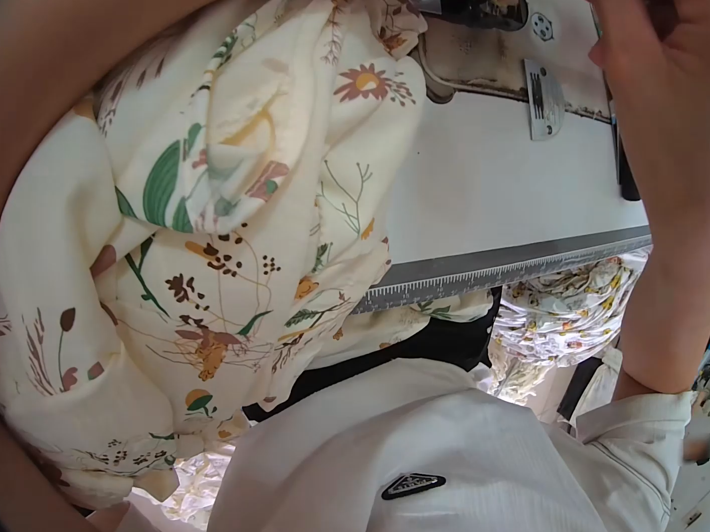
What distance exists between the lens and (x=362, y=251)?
13.1 cm

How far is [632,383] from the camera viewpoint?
184 mm

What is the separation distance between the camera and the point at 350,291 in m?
0.16

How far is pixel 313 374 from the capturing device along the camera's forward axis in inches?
12.14

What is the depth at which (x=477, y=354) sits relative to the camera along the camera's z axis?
0.40m

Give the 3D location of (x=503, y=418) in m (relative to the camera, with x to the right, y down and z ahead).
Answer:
(0.141, 0.153, 0.252)

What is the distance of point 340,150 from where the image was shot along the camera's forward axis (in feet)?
0.37

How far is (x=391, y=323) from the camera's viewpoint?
1.122ft

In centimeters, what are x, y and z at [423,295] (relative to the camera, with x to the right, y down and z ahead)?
(4.7, 2.1, 20.9)

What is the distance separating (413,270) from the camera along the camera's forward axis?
0.19 metres

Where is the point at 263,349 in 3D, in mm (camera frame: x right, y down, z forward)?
(-37, 33, 117)

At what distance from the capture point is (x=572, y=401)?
1.57m
